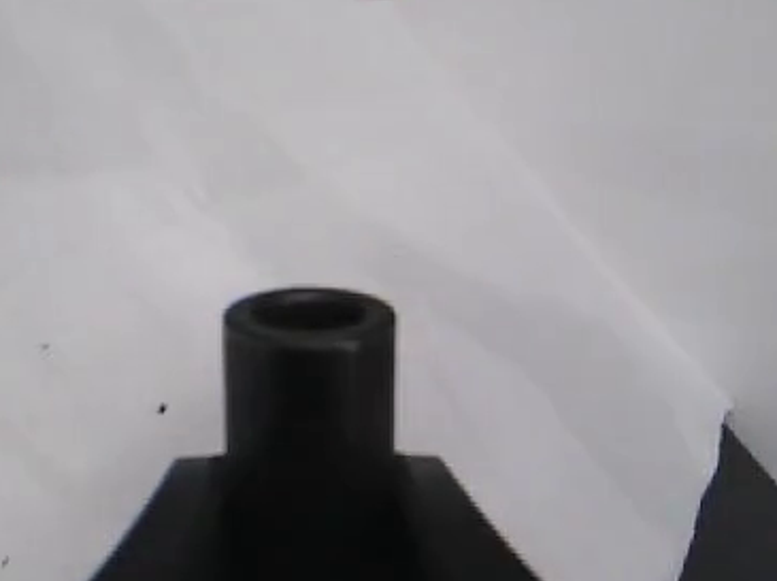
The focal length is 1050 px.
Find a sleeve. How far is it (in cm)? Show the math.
Position in the image: (313, 407)
Edge pixels: (226, 469), (397, 469)
Apparent size = 397 − 226 = 171 px
Real size ≈ 1.8 cm
Distance = focal length × real size / apparent size = 1050 × 1.8 / 171 = 11.1 cm
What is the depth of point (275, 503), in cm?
10.5
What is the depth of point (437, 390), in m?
0.506
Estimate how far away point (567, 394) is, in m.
0.590
